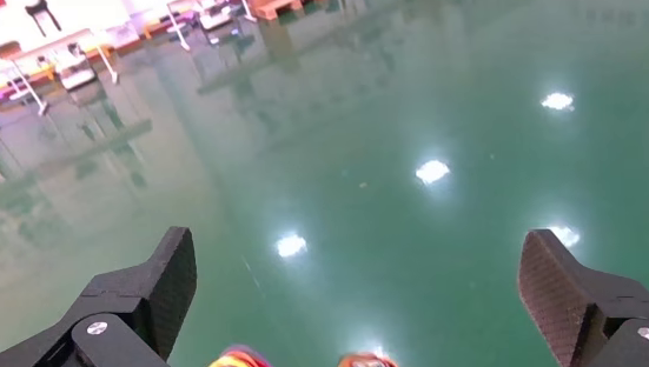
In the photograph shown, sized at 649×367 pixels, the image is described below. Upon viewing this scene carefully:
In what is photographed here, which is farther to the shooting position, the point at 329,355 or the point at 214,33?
the point at 214,33

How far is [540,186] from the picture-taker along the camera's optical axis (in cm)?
210.3

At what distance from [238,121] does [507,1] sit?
7.588 ft

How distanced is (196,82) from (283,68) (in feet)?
2.949

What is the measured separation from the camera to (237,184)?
297.1 cm

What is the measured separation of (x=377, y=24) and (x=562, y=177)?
9.738 feet

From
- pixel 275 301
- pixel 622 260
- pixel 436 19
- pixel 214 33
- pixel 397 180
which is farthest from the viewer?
pixel 214 33

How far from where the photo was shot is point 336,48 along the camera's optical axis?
4453 millimetres

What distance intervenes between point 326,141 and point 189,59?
3021 mm

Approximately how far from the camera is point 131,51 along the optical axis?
6505mm

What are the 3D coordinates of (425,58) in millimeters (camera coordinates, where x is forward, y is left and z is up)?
(3659, -713, 876)

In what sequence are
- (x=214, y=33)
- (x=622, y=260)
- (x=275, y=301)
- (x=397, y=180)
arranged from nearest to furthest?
(x=622, y=260) < (x=275, y=301) < (x=397, y=180) < (x=214, y=33)

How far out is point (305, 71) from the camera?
4251 millimetres

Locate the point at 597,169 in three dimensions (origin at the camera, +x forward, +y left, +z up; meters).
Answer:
(2.082, -1.117, 0.054)

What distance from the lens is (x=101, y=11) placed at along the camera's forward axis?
6420 mm

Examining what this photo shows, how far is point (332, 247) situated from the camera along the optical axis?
2.206 metres

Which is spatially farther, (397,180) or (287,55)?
(287,55)

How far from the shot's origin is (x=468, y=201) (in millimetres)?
2181

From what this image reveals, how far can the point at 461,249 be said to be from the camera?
1.937m

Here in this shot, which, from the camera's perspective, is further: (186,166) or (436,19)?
(436,19)

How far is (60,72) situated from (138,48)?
940mm

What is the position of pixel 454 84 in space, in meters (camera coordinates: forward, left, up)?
(3.174, -0.793, 0.605)

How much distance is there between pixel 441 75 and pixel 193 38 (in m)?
3.781
